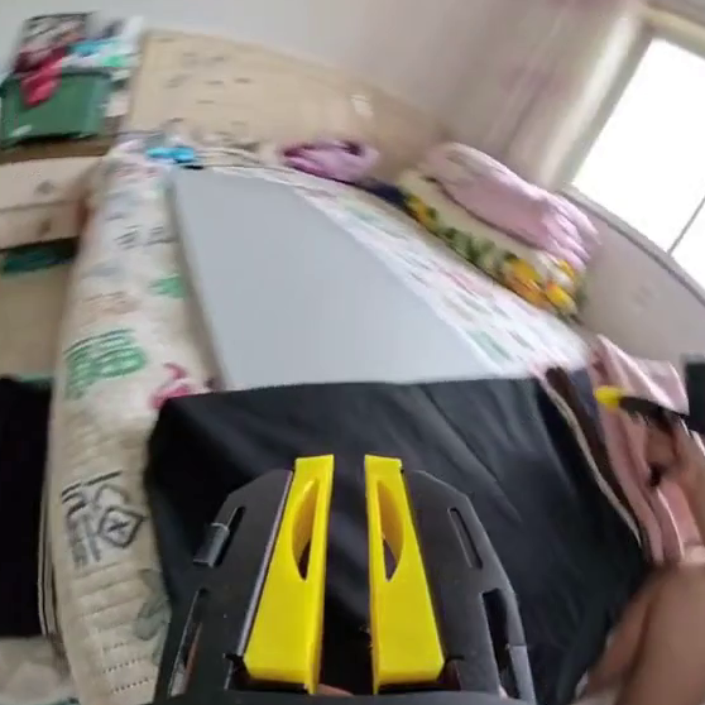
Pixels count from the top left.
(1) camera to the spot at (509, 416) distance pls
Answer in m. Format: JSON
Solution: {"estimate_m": 0.468}
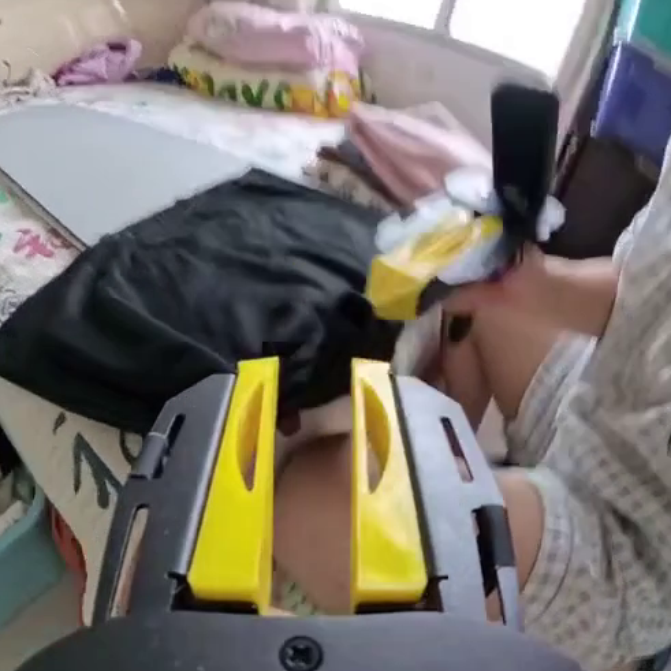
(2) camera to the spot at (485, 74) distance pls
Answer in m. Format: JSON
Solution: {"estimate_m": 1.706}
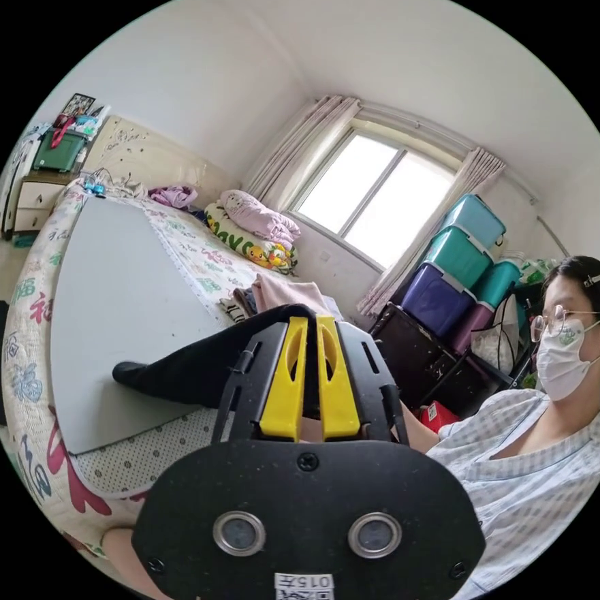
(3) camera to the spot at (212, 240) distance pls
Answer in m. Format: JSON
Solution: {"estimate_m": 1.518}
